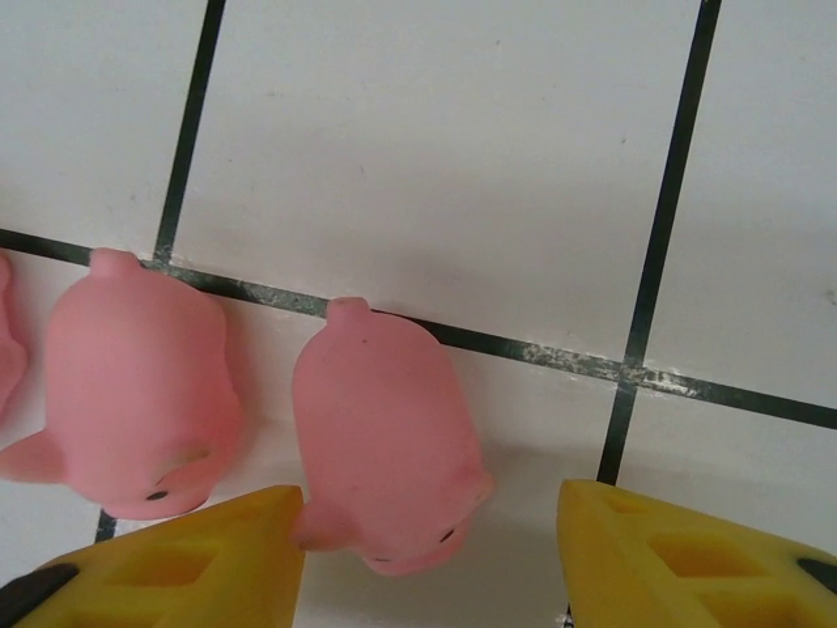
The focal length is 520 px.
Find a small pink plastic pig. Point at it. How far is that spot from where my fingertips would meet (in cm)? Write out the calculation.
Where the fingertips would meet: pixel (429, 510), depth ≈ 9.3 cm
Small pink plastic pig: pixel (399, 483), depth ≈ 8.1 cm
Forward = object depth − fingertip depth = 8.1 − 9.3 = -1.2 cm
Right of the fingertips ≈ -0.5 cm
Down from the fingertips ≈ -0.9 cm
Distance = √(forward² + right² + down²) = √((-1.2)² + (-0.5)² + (-0.9)²) = 1.6 cm
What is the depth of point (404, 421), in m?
0.082
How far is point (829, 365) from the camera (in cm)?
10.2
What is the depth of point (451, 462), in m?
0.083
